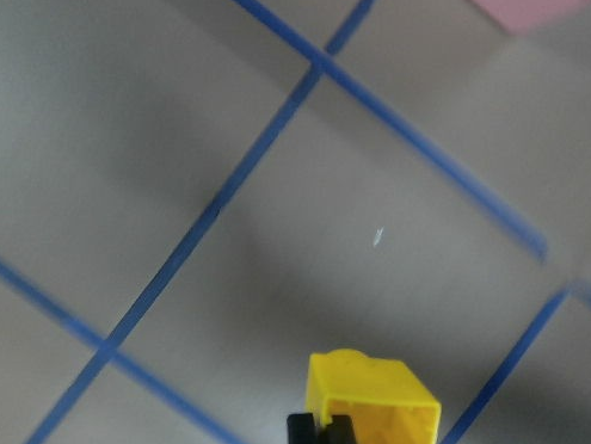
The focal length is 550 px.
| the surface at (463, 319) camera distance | 40.6 cm |
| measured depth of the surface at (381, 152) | 39.7 cm |
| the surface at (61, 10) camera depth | 36.8 cm |
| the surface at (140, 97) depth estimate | 37.5 cm |
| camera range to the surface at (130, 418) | 37.5 cm |
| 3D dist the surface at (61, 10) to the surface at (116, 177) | 11.5 cm |
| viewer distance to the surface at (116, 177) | 37.3 cm |
